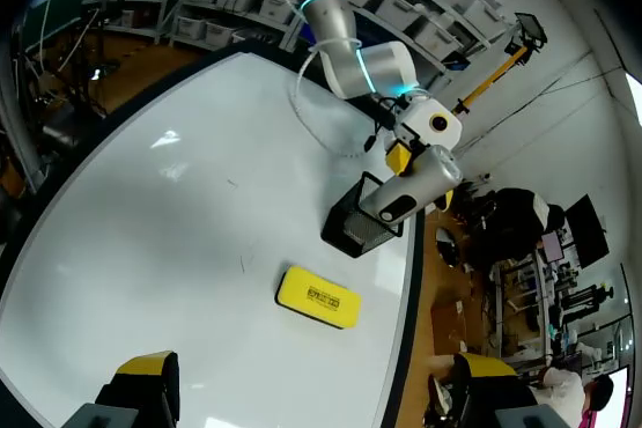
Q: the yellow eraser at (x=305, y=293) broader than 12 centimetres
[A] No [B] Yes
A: A
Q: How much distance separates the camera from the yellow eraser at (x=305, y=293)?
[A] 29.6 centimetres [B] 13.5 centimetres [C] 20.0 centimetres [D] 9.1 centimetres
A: A
